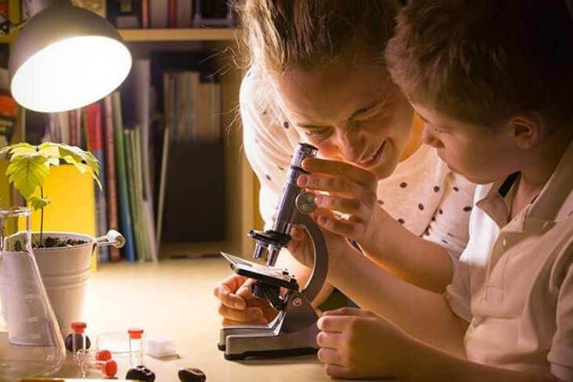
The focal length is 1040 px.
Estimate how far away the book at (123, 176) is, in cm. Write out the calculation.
Endpoints: (114, 93), (130, 260)
True span: about 37.2 cm
Apparent span = sqrt((130 - 114)^2 + (260 - 93)^2) = 168 px
Distance from the camera = focal length * true span / apparent span = 1040 * 37.2 / 168 = 230.3 cm
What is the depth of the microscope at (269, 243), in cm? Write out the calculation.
Endpoints: (300, 143), (293, 354)
True span: about 31.5 cm
Apparent span = sqrt((300 - 293)^2 + (354 - 143)^2) = 211 px
Distance from the camera = focal length * true span / apparent span = 1040 * 31.5 / 211 = 155.3 cm
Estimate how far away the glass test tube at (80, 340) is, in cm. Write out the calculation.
Endpoints: (78, 321), (81, 364)
True span: about 6.5 cm
Apparent span = sqrt((81 - 78)^2 + (364 - 321)^2) = 43 px
Distance from the camera = focal length * true span / apparent span = 1040 * 6.5 / 43 = 157.2 cm
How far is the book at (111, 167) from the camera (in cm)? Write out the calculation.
Endpoints: (108, 96), (115, 261)
True span: about 36.3 cm
Apparent span = sqrt((115 - 108)^2 + (261 - 96)^2) = 165 px
Distance from the camera = focal length * true span / apparent span = 1040 * 36.3 / 165 = 228.8 cm
